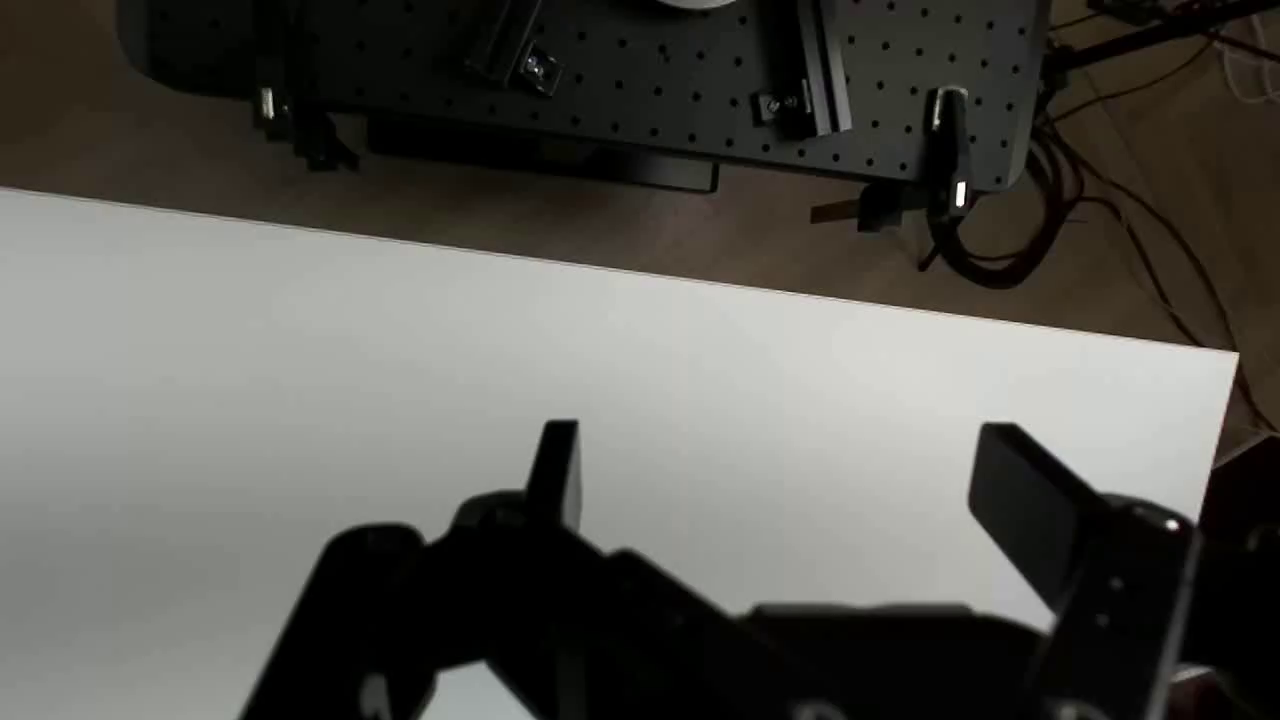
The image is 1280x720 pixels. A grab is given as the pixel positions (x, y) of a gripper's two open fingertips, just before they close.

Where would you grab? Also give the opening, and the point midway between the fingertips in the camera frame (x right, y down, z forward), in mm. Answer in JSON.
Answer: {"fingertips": [[930, 164], [982, 171]], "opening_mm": 50, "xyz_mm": [265, -166, 622]}

